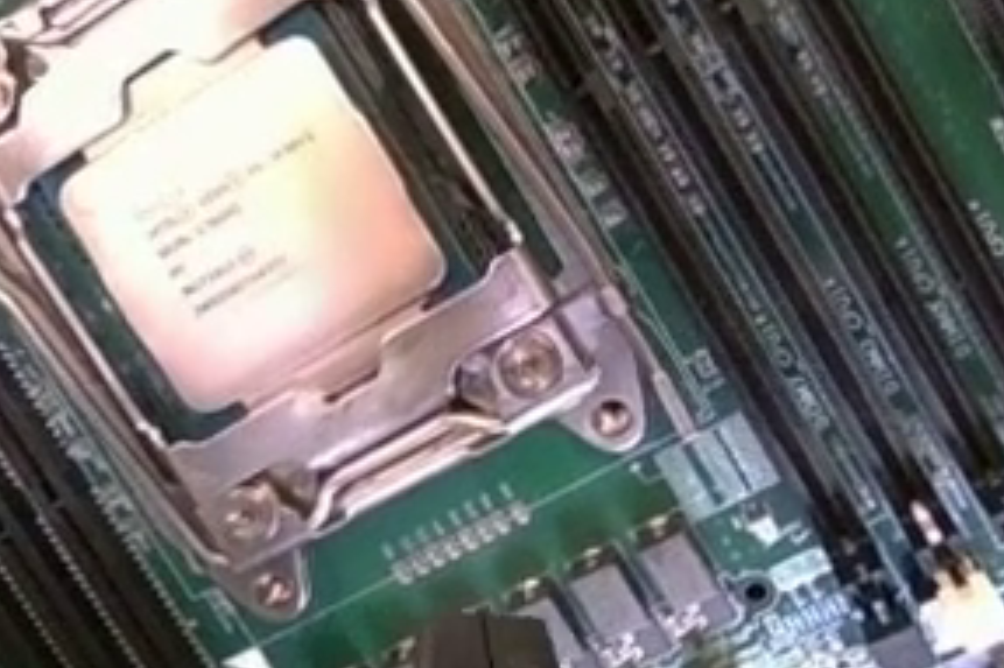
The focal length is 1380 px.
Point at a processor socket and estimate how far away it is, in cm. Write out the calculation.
Location: (243, 166)
Opposite edges: (56, 371), (493, 67)
Apparent size = √((493 − 56)² + (371 − 67)²) = 532 px
Actual size ≈ 7.6 cm
Distance = focal length × actual size / apparent size = 1380 × 7.6 / 532 = 19.7 cm
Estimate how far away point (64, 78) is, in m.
0.186
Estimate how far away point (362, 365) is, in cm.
18.7
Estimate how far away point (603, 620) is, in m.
0.195
